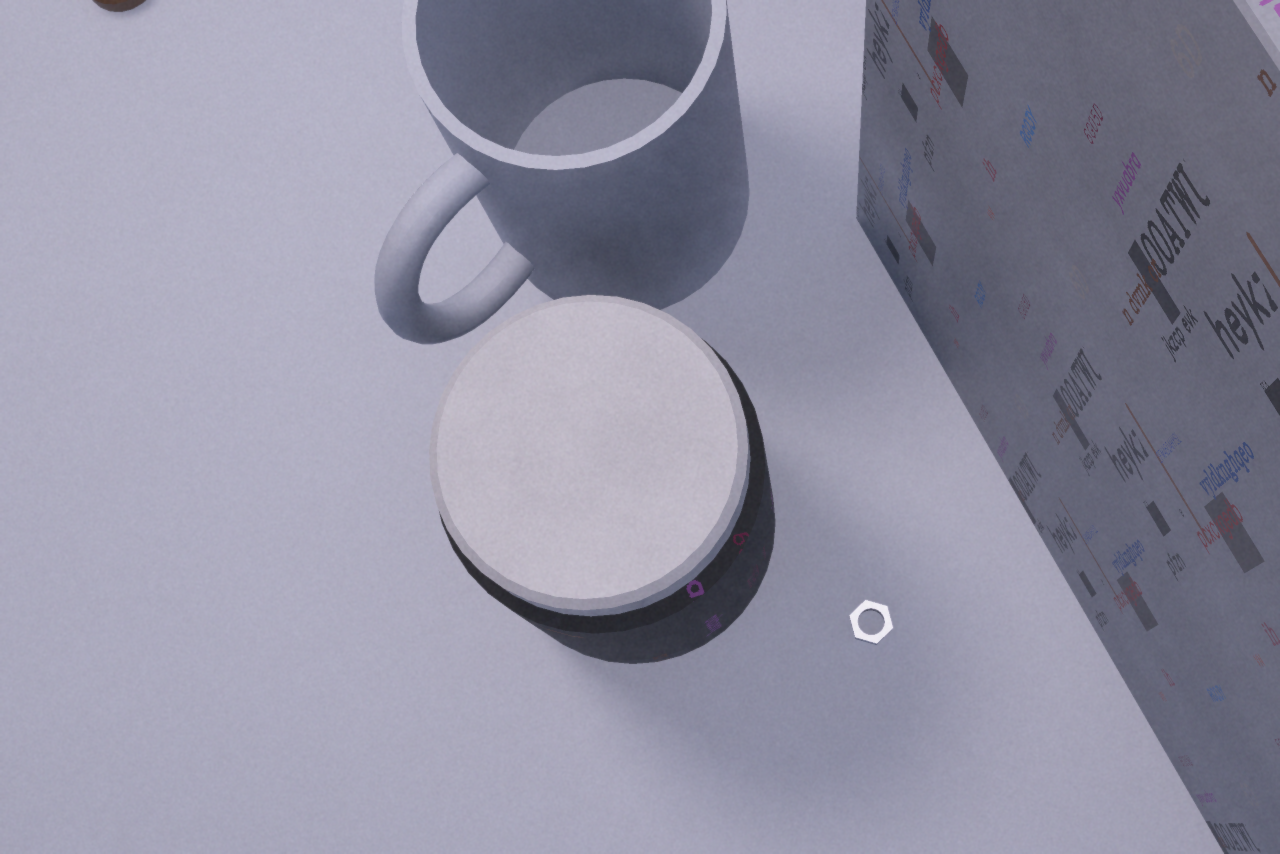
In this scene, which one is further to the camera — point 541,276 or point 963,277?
point 541,276

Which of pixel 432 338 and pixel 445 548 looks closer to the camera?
pixel 432 338

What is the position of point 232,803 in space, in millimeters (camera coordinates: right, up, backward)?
(-104, -96, -461)

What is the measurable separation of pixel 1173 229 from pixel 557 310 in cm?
15.4

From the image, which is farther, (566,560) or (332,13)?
(332,13)

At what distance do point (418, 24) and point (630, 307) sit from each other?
77 millimetres

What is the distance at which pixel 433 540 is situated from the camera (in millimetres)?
470

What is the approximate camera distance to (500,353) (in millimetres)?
373

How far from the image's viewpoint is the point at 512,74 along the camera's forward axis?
458 millimetres

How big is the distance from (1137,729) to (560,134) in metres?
0.215

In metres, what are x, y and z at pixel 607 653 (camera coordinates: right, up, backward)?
(-0.008, -0.054, -0.427)

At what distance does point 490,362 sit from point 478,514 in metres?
0.032

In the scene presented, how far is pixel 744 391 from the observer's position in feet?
1.267

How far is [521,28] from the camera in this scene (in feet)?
1.451

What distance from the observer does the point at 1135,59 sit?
0.232 metres

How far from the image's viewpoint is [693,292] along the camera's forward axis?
0.477m

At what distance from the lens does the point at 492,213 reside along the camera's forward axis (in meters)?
0.429
